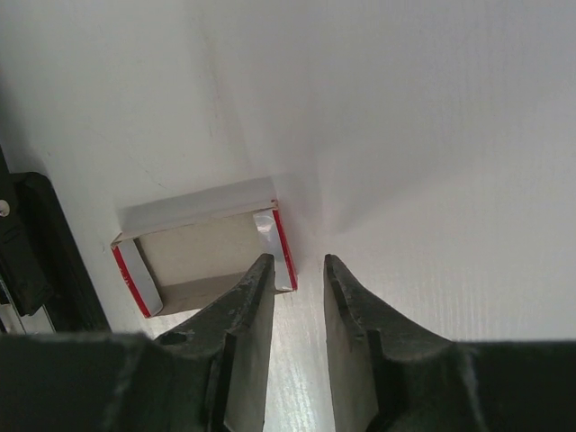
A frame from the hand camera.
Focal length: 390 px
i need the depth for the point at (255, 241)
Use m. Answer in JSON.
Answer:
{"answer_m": 0.161}
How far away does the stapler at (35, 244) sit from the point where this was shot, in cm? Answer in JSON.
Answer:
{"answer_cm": 15.0}
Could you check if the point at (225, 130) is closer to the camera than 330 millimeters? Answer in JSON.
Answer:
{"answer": true}
